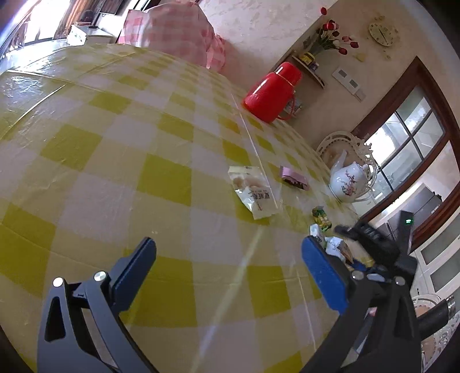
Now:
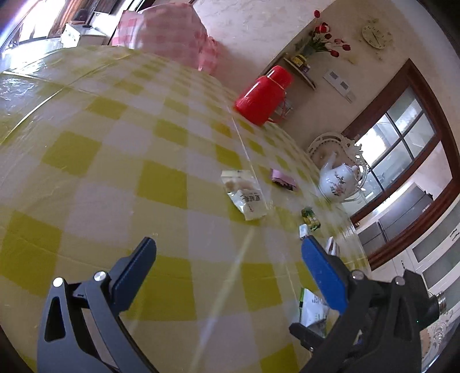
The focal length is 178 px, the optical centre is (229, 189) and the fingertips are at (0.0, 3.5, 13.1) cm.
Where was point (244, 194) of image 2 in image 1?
[252, 191]
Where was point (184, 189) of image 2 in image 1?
[188, 185]
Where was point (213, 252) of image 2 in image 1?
[218, 253]
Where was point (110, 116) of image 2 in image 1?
[112, 110]
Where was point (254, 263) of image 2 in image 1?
[262, 265]
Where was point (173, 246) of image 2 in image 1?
[175, 246]
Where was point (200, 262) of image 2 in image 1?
[203, 264]
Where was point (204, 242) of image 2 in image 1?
[208, 242]
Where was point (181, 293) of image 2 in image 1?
[181, 298]
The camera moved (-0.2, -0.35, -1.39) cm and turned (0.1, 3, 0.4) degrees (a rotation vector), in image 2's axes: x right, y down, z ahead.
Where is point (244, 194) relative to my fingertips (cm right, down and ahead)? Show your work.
In image 1: (252, 191)
Lens distortion: small
Without the rotation = (252, 191) rotated by (-0.1, -3, -0.4) degrees = (243, 191)
Disparity in y = 191 - 194 = -3 px, too small to triangulate
Estimated depth ≈ 23.8 cm
Right of the camera = (x - centre x) · depth / focal length = (244 - 229) · 23.8 / 178 = 2.0 cm
Down from the camera = (y - centre y) · depth / focal length = (194 - 189) · 23.8 / 178 = 0.7 cm
From the fingertips = (right, down, depth) - fingertips = (2.0, 0.7, 23.8) - (0.0, 3.5, 13.1) = (2.0, -2.8, 10.7) cm
Between the fingers? no
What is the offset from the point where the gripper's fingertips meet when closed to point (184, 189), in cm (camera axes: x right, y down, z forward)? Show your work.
In image 1: (188, 185)
Lens distortion: small
Without the rotation = (188, 185) rotated by (-0.1, -3, -0.4) degrees = (178, 186)
Disparity in x = 178 - 184 = -6 px, too small to triangulate
Estimated depth ≈ 20.2 cm
Right of the camera ≈ -5.3 cm
Down from the camera ≈ 0.1 cm
From the fingertips = (right, down, depth) - fingertips = (-5.3, 0.1, 20.2) - (0.0, 3.5, 13.1) = (-5.3, -3.4, 7.1) cm
Between the fingers? no
